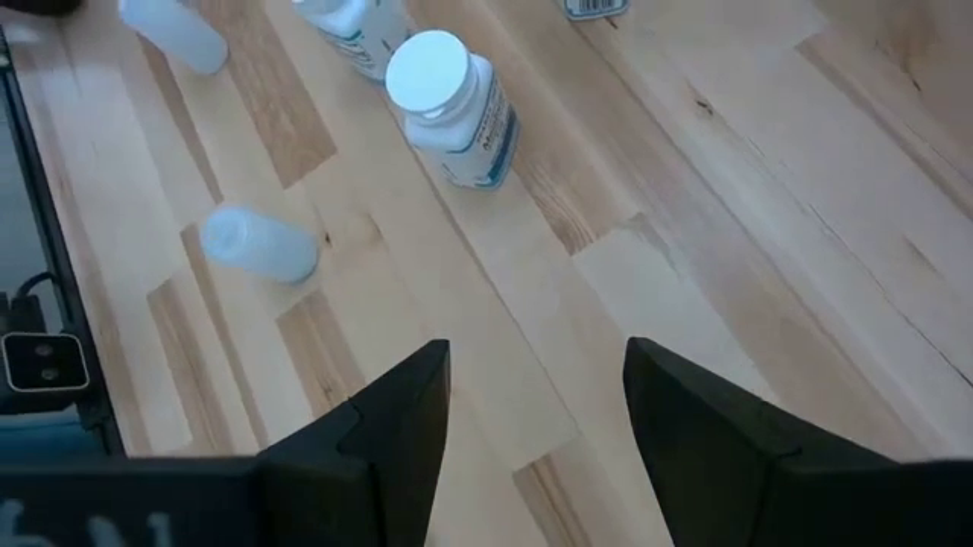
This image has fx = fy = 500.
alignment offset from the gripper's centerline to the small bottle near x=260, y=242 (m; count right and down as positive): (-0.139, 0.020)
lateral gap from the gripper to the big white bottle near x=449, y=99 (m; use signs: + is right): -0.031
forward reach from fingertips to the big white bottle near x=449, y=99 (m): 0.129
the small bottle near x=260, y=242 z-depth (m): 0.270
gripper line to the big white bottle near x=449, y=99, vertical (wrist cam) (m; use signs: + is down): -0.053
